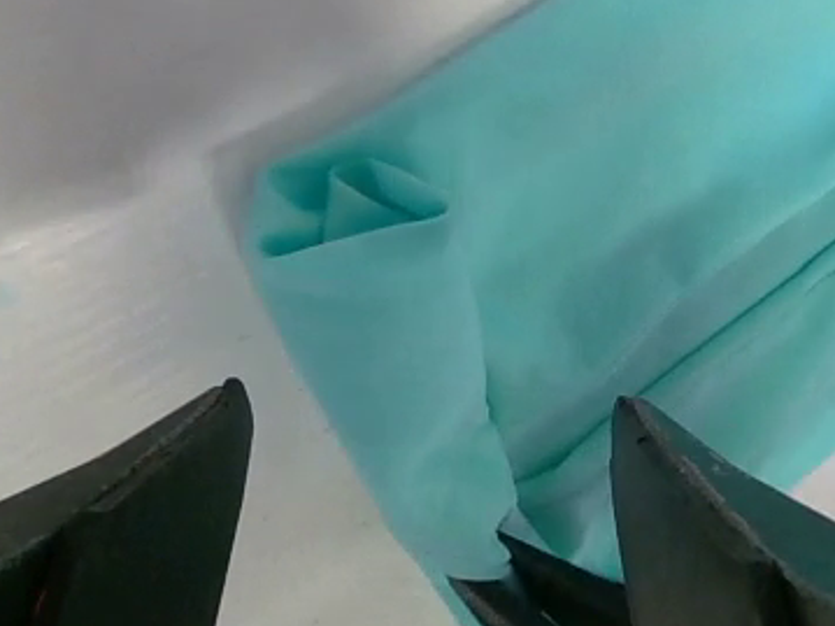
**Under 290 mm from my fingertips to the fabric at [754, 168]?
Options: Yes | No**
Yes

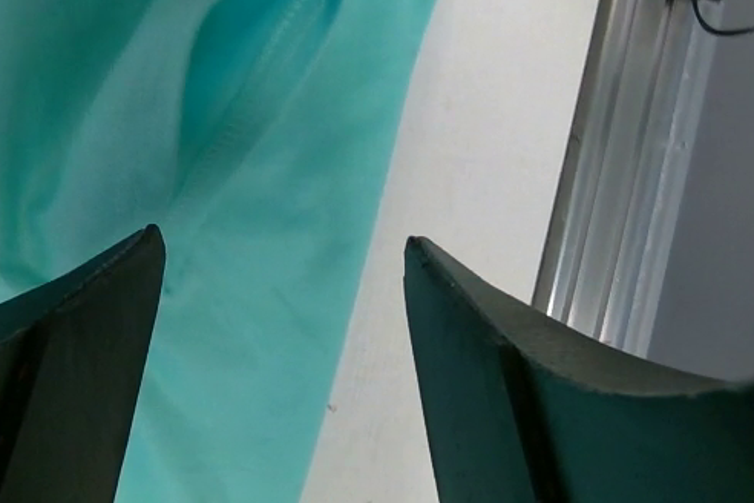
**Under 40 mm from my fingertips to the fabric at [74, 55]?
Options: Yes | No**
No

